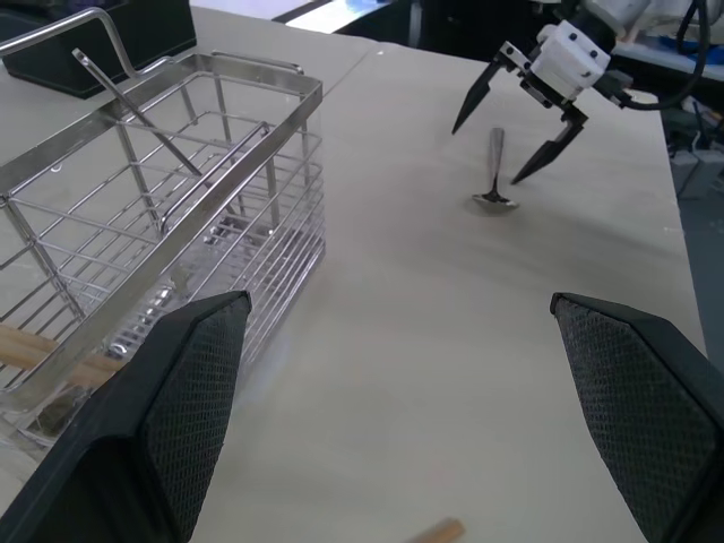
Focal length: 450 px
Which is more close to camera, the surface at (x=623, y=87) or the surface at (x=134, y=93)? Tell me briefly.
The surface at (x=134, y=93) is in front.

I'd like to know how much farther the surface at (x=206, y=203) is than the surface at (x=51, y=365) from where the camera is. (in centimetres) Tell me briefly.
It's 5 centimetres farther away.

Work out how far the surface at (x=277, y=243) is from the camera's viewpoint. (in centimetres) Tell me briefly.
It's roughly 22 centimetres from the lens.

Report the depth value at the surface at (x=236, y=324). (in centimetres) Tell me briefly.
That's 9 centimetres.

Where along the depth axis is the surface at (x=376, y=523), counting from the camera in centimetres? Tell me briefly.
22 centimetres from the camera.

Straight-line distance, the surface at (x=376, y=523) to the surface at (x=277, y=243) in centimetres? Tell me briefly.
Around 14 centimetres.

